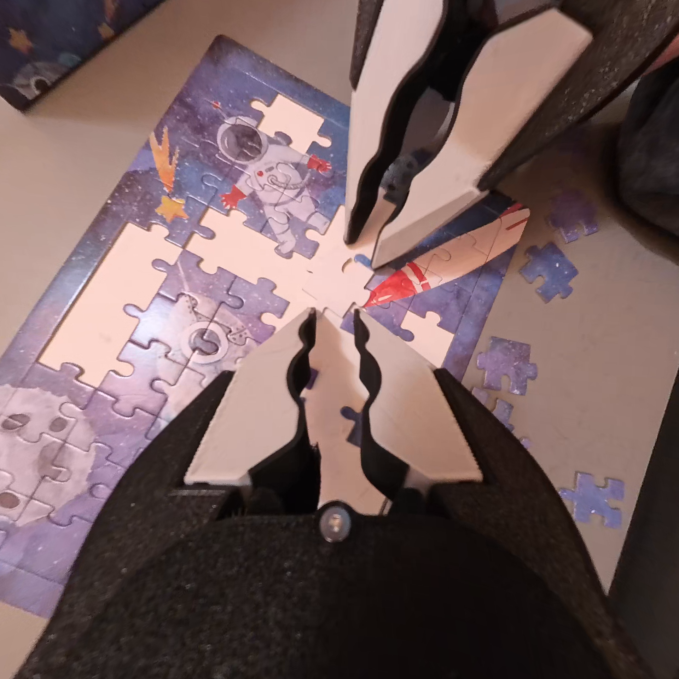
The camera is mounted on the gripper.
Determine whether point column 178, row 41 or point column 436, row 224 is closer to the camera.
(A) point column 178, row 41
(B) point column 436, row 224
B
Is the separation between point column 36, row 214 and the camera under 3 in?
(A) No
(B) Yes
A
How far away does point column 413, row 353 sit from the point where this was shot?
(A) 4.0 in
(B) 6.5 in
A
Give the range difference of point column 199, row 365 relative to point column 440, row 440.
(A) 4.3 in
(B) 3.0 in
B
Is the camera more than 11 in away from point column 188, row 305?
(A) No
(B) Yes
A
